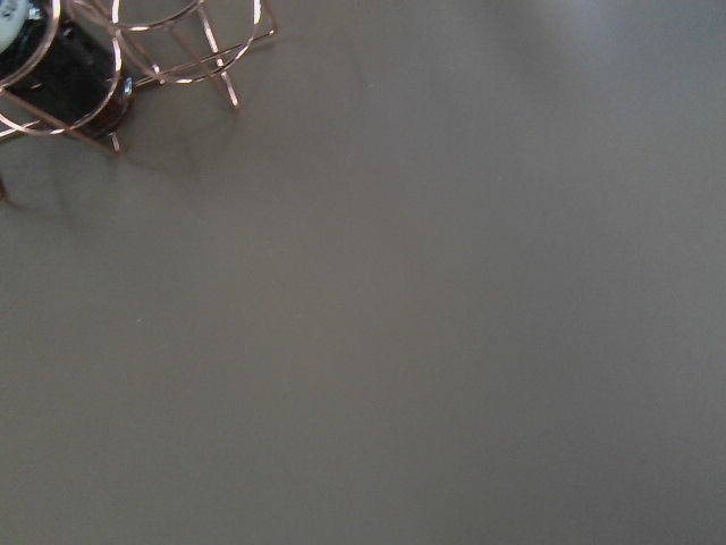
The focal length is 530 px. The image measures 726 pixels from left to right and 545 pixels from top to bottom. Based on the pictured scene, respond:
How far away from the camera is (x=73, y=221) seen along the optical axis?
1.162ft

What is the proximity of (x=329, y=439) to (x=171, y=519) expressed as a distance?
113 mm

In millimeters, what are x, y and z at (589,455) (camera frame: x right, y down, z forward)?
(144, 115, 337)

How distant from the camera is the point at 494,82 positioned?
0.358m

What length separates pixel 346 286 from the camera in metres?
0.348

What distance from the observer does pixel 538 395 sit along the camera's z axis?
340 millimetres

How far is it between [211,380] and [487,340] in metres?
0.182

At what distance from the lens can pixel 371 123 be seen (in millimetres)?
357

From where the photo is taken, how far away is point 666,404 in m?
0.339

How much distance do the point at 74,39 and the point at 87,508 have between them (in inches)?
11.46

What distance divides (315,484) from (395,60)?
28.7 centimetres

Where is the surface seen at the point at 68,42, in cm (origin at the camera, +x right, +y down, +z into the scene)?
(-17.0, -13.4, 30.3)

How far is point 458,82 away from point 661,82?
0.449 feet

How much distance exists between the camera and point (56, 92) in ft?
1.030

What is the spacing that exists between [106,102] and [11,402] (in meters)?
0.206

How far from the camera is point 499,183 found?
0.351 meters

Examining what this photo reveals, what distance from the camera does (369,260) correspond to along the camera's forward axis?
1.144ft

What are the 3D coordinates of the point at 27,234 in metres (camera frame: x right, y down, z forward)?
(-0.226, -0.028, 0.354)
